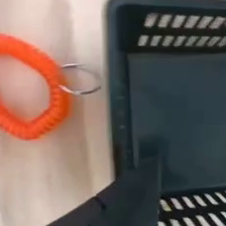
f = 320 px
* **pixel (22, 186) depth from viewpoint:** 0.190 m
* **pixel (198, 65) depth from viewpoint:** 0.194 m
* **pixel (217, 0) depth from viewpoint:** 0.137 m
* **pixel (116, 77) depth from viewpoint:** 0.135 m
* **pixel (29, 3) depth from viewpoint:** 0.187 m
* **pixel (4, 95) depth from viewpoint:** 0.188 m
* **distance camera to pixel (90, 212):** 0.069 m
* **spatial distance pixel (116, 77) to pixel (198, 65):** 0.080 m
